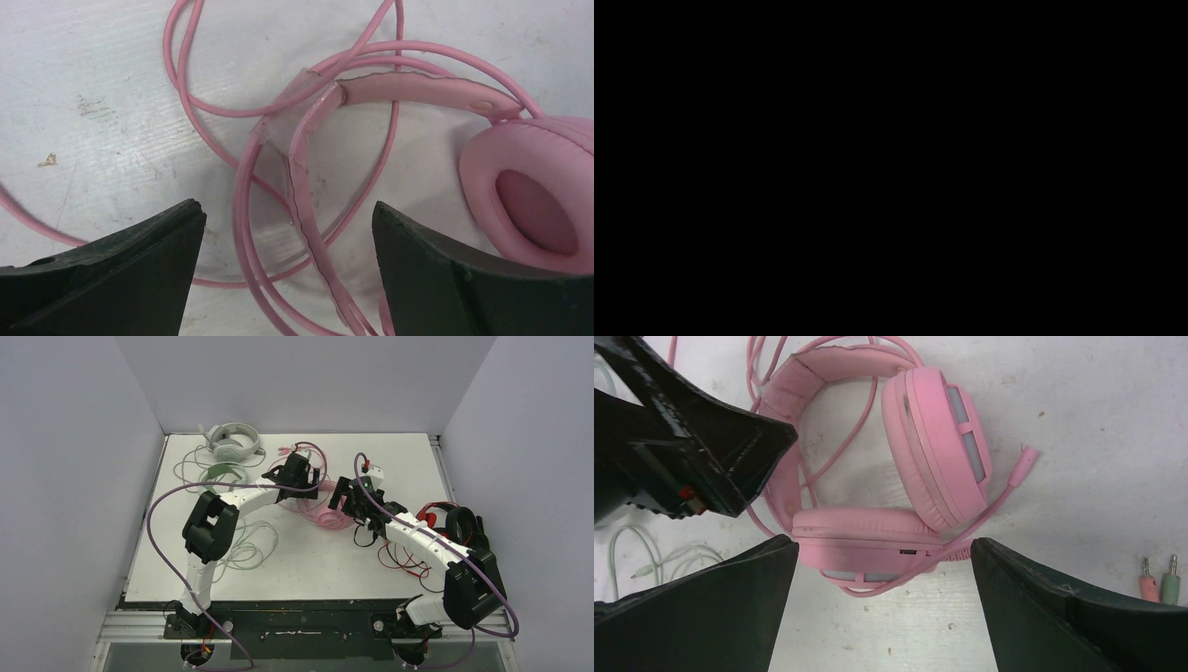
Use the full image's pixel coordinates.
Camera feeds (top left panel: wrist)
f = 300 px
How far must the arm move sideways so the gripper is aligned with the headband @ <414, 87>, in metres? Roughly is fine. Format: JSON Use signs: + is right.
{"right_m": 0.07}
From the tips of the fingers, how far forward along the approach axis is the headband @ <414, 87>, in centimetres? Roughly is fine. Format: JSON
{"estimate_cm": 5}
